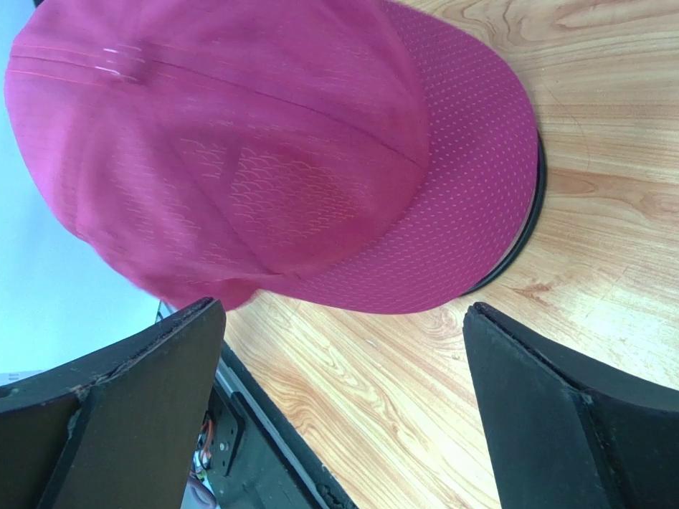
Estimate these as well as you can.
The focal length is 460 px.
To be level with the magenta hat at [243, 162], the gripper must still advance 2 in.
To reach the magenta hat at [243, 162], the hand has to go left.
